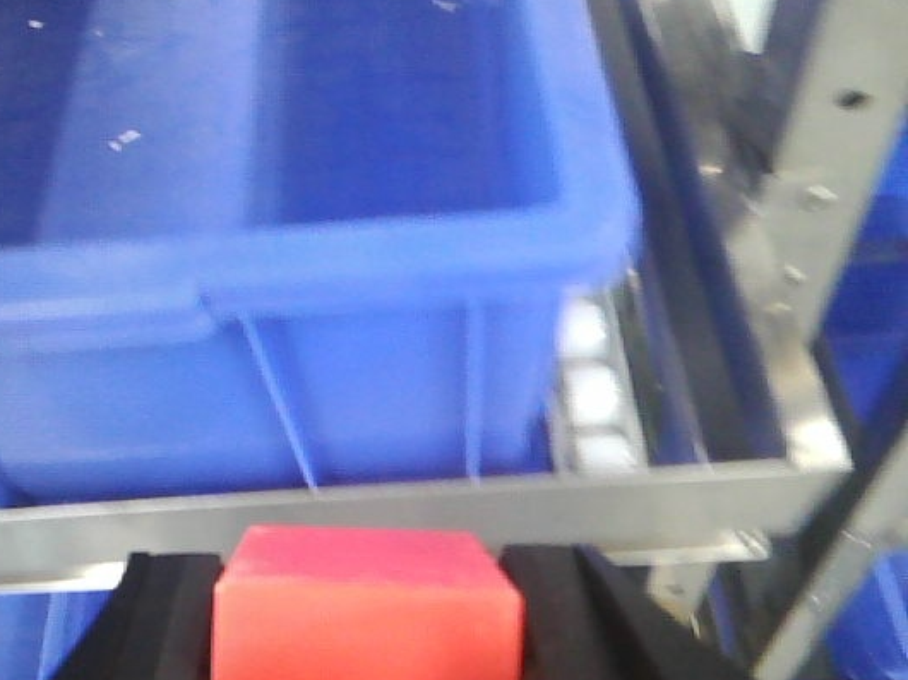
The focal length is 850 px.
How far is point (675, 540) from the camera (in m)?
0.39
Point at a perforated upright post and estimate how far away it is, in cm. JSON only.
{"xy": [824, 149], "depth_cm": 38.0}
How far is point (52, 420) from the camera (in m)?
0.31
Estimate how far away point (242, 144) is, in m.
0.50
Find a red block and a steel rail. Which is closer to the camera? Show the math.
Red block: at (364, 665), depth ≈ 9.5 cm
Steel rail: at (326, 507), depth ≈ 35.7 cm
Comparison: 9.5 < 35.7
Closer to the camera: red block
